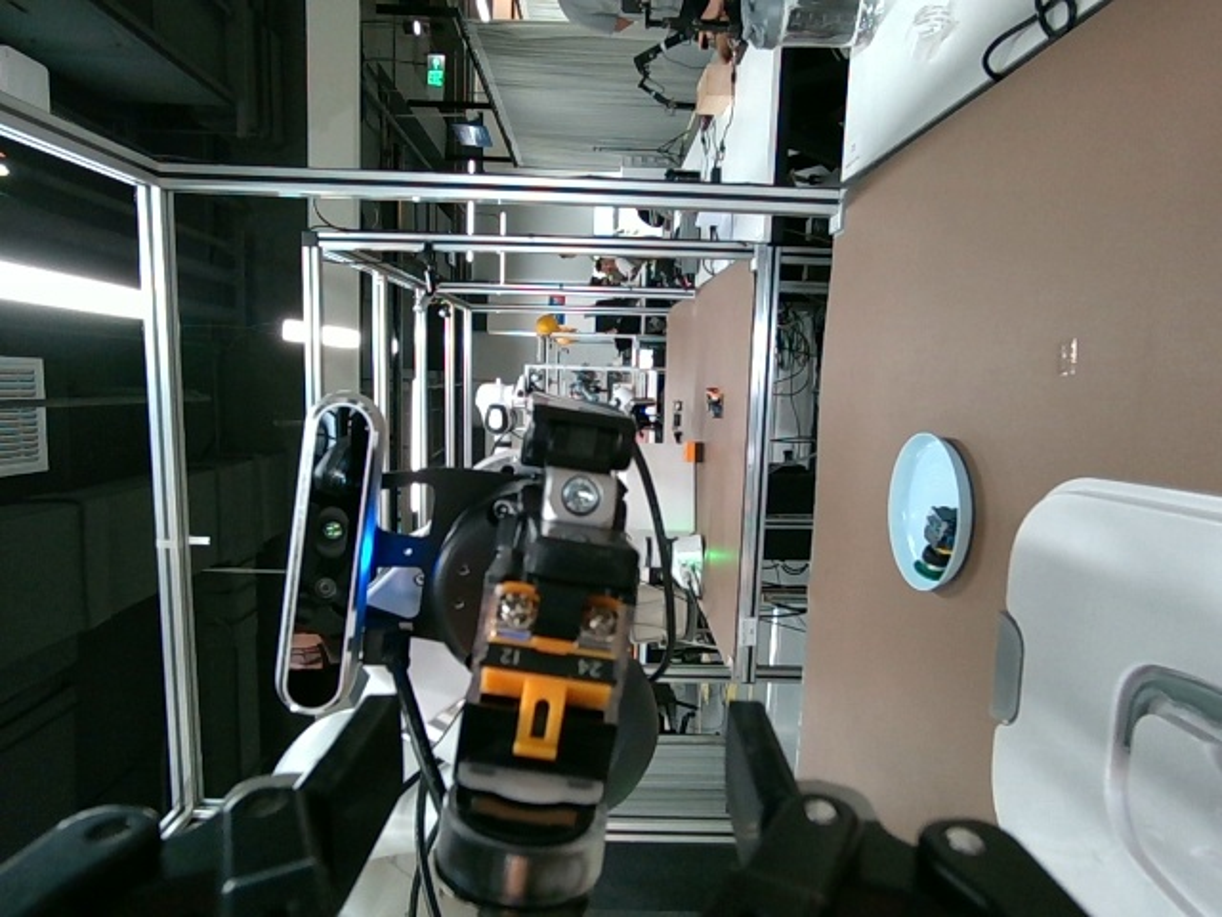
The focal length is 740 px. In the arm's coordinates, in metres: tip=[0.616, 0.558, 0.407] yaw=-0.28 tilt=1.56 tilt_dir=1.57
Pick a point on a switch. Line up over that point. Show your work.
Switch: pixel (545, 734)
Going straight down, the gripper lands: right of the picture
Offset right in the picture ~ 0.028 m, after correcting for the viewing angle (in raw pixels, the point is left of the landing spot)
Offset up in the picture ~ -0.032 m
Picture right, in the arm's axes = (cos(yaw), sin(yaw)) = (cos(-0.28), sin(-0.28)) = (0.961, -0.276)
Picture up, in the arm's axes = (-sin(yaw), cos(yaw)) = (0.276, 0.961)
Move = offset right * picture right + offset up * picture up = 0.028 * (0.961, -0.276) + (-0.032) * (0.276, 0.961) = (0.018, -0.038) m
Target = tip + move = (0.616, 0.558) + (0.018, -0.038) = (0.634, 0.520) m
Length of the move = sqrt(0.018**2 + (-0.038)**2) = 0.042 m
Lined up already (within 0.02 m)? 0.042 >= 0.02, so no
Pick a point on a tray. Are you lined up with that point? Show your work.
Tray: pixel (1108, 633)
Going straight down, the gripper lands: right of the picture
Offset right in the picture ~ -0.082 m
Offset up in the picture ~ 0.156 m
Picture right, in the arm's axes = (cos(yaw), sin(yaw)) = (cos(-0.28), sin(-0.28)) = (0.961, -0.276)
Picture up, in the arm's axes = (-sin(yaw), cos(yaw)) = (0.276, 0.961)
Move = offset right * picture right + offset up * picture up = -0.082 * (0.961, -0.276) + 0.156 * (0.276, 0.961) = (-0.036, 0.173) m
Target = tip + move = (0.616, 0.558) + (-0.036, 0.173) = (0.580, 0.731) m
Length of the move = sqrt((-0.036)**2 + 0.173**2) = 0.177 m
Lined up (within 0.02 m)? 0.177 >= 0.02, so no
